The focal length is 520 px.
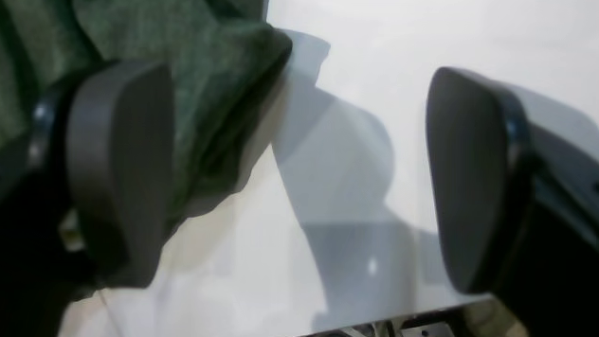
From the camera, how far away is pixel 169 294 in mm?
191

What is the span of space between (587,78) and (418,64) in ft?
0.12

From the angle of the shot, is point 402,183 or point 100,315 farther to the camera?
point 100,315

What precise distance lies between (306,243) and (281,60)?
56mm

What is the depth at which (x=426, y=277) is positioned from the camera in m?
0.15

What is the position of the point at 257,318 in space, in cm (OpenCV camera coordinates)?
(-1.4, 5.0, 17.6)

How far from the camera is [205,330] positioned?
0.618 feet

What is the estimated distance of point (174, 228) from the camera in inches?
7.01

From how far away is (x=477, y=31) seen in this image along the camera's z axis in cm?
12.4

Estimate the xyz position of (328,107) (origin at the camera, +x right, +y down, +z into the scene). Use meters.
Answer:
(0.008, -0.017, 0.146)

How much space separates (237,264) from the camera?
0.17m

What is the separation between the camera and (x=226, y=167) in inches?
6.22

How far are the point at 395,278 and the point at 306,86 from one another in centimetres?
6.1

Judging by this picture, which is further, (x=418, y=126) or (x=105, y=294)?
(x=105, y=294)

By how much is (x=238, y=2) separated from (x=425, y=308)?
10.2 cm

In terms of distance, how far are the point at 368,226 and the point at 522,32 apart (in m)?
0.07

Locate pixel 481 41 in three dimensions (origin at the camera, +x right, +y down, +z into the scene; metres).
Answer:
(0.044, -0.031, 0.124)

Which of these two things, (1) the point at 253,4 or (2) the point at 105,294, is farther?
(2) the point at 105,294

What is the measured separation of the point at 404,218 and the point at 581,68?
5.7 centimetres

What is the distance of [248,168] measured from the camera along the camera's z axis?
0.16 m

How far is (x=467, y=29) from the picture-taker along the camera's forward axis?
0.12 m
